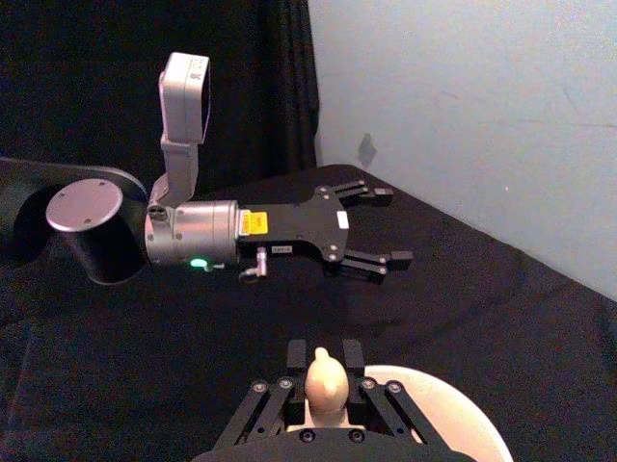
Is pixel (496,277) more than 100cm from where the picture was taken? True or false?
False.
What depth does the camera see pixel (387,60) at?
Approximately 25.3in.
